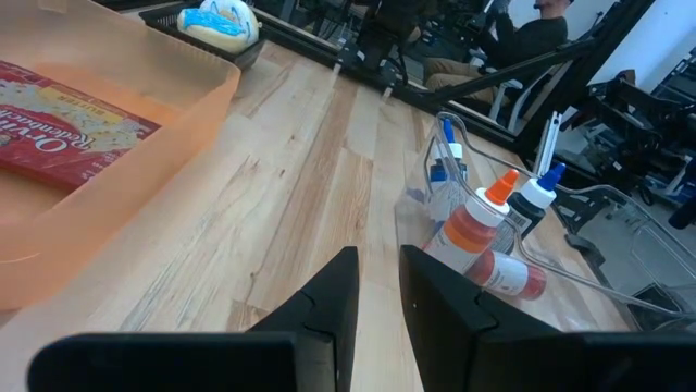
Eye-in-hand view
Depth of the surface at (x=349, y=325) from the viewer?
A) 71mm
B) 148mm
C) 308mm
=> A
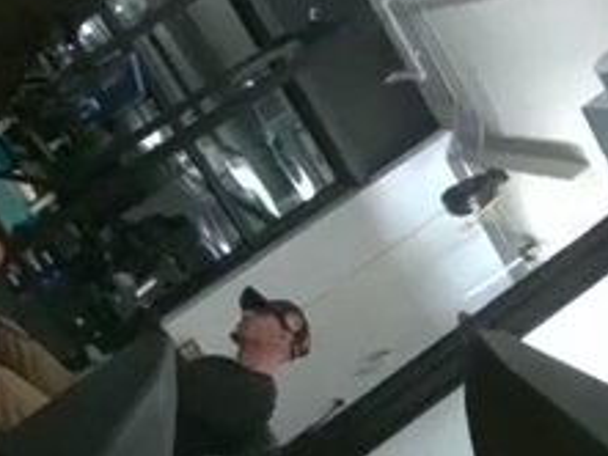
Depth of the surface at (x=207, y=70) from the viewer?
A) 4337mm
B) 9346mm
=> A
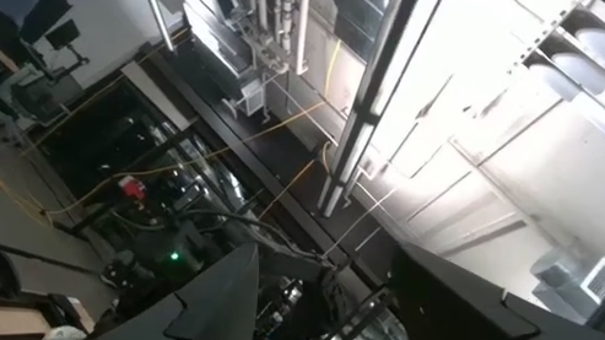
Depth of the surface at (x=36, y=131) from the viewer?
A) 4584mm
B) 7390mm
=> A
